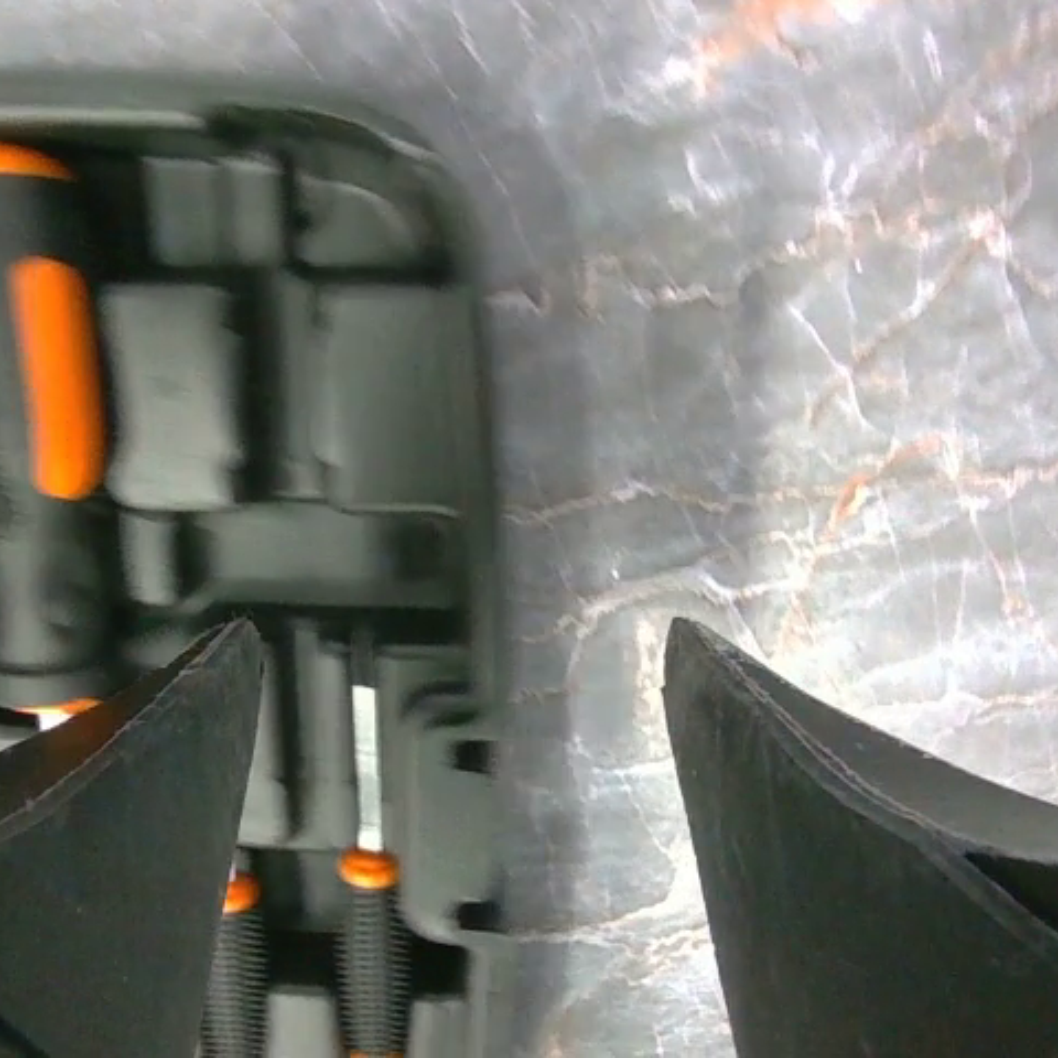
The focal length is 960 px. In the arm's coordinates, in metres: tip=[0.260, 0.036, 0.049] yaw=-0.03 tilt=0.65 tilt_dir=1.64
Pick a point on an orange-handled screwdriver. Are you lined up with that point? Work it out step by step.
Orange-handled screwdriver: at (16, 375)
Where the gripper would land if lowered straight down: (468, 617)
Offset right in the image ≈ -0.072 m
Offset up in the image ≈ 0.041 m
Image right, in the arm's axes = (cos(yaw), sin(yaw)) = (cos(-0.03), sin(-0.03)) = (1.000, -0.030)
Image up, in the arm's axes = (-sin(yaw), cos(yaw)) = (0.030, 1.000)
Move = offset right × image right + offset up × image up = -0.072 × (1.000, -0.030) + 0.041 × (0.030, 1.000) = (-0.071, 0.043) m
Target = tip + move = (0.260, 0.036) + (-0.071, 0.043) = (0.189, 0.079) m
Length of the move = √((-0.071)² + 0.043²) = 0.083 m
Lined up (within 0.02 m)? 0.083 ≥ 0.02, so no
